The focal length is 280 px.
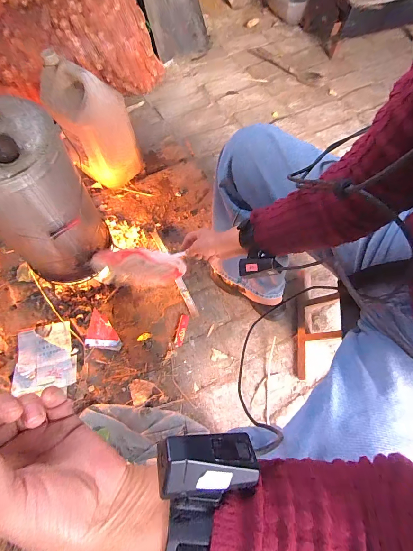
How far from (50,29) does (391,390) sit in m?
1.39

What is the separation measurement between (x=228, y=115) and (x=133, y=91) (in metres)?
0.42

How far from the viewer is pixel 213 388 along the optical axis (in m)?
0.75

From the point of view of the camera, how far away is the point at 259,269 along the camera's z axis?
1.531ft

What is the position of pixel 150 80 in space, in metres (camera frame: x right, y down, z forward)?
(-0.244, -0.848, 1.222)

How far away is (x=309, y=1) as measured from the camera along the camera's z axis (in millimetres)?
1467

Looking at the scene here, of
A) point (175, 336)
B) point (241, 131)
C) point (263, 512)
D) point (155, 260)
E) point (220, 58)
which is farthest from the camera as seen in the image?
point (220, 58)

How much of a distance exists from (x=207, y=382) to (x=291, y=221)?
0.53m

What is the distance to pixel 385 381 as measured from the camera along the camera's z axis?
33.9 cm

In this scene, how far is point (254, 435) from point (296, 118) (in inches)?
50.68

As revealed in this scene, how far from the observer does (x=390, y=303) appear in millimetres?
389

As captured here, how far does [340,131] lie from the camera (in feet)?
3.91

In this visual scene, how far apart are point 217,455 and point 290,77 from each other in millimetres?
1622

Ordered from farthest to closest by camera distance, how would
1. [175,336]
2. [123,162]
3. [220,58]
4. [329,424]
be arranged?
[220,58] > [123,162] > [175,336] > [329,424]

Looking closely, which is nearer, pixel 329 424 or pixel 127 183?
pixel 329 424

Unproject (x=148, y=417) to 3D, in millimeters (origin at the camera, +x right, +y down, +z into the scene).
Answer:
(-145, 356, 707)

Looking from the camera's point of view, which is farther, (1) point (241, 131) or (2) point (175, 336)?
(2) point (175, 336)

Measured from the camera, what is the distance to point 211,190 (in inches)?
39.70

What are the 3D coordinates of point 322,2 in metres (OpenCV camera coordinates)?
(0.558, -1.317, 1.354)

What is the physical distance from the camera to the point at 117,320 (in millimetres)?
821

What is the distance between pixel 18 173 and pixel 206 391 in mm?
636

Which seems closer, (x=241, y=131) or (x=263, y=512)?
(x=263, y=512)

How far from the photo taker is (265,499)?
199 mm
